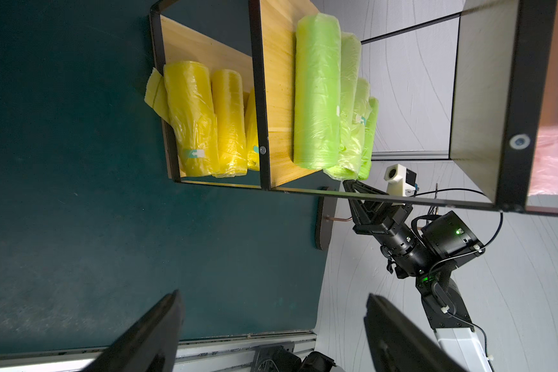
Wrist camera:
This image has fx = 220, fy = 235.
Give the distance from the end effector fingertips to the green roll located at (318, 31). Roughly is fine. About 22 cm straight-line.
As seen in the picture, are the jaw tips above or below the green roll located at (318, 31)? The jaw tips appear below the green roll located at (318, 31) in the picture.
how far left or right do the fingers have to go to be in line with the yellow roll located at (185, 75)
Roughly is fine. Estimate: 10 cm left.
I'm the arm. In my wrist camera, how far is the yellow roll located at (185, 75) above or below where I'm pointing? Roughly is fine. I'd say 8 cm up.
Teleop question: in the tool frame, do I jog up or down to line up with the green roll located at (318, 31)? The gripper should go up.
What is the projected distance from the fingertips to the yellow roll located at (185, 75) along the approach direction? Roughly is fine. It's 21 cm.
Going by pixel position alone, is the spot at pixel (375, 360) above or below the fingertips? The spot at pixel (375, 360) appears below the fingertips in the image.
